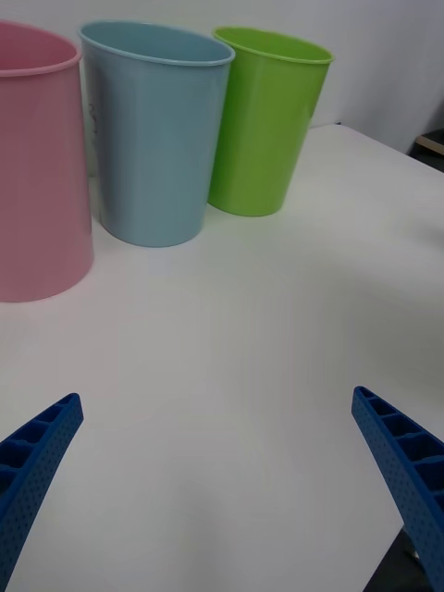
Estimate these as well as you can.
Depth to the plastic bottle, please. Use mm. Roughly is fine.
The camera can't see the plastic bottle from here.

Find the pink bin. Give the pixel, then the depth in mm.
(38, 167), 300mm

